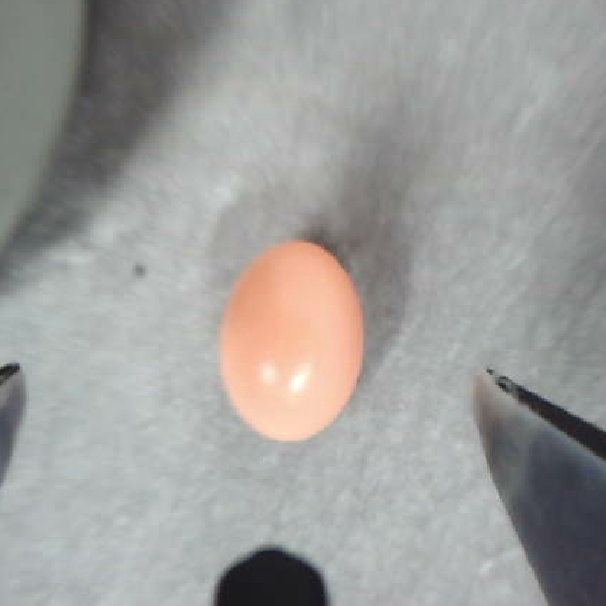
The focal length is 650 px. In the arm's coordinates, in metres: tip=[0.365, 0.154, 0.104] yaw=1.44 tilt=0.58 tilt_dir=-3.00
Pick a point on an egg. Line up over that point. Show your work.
Egg: pixel (292, 340)
Where the gripper would land: (291, 381)
Gap right in the image ≈ 0.001 m
Gap up in the image ≈ 0.011 m
Image right, in the arm's axes = (cos(yaw), sin(yaw)) = (cos(1.44), sin(1.44)) = (0.130, 0.991)
Image up, in the arm's axes = (-sin(yaw), cos(yaw)) = (-0.991, 0.130)
Move = gap right × image right + gap up × image up = 0.001 × (0.130, 0.991) + 0.011 × (-0.991, 0.130) = (-0.011, 0.002) m
Goal = tip + move = (0.365, 0.154) + (-0.011, 0.002) = (0.354, 0.156) m
Distance to move = √((-0.011)² + 0.002²) = 0.011 m
Lined up to begin with (within 0.02 m)? 0.011 < 0.02, so yes
